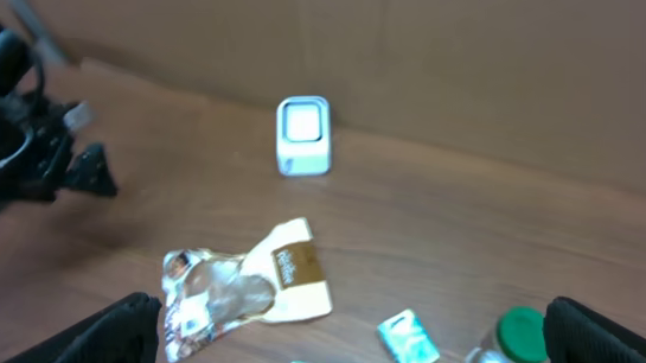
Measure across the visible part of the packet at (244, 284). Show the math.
Real size ≈ 21.9 cm
Edge pixels: (166, 309), (318, 261)
Size in pixels = √((318 - 166)² + (309 - 261)²) = 159 px
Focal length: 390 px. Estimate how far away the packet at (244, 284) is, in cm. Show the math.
Distance = focal length × real size / size in pixels = 390 × 21.9 / 159 = 53.7 cm
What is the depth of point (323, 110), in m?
0.705
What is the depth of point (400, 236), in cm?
63.6
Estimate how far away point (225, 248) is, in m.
0.618
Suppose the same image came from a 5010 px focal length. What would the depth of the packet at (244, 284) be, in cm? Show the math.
Distance = focal length × real size / size in pixels = 5010 × 21.9 / 159 = 690.1 cm
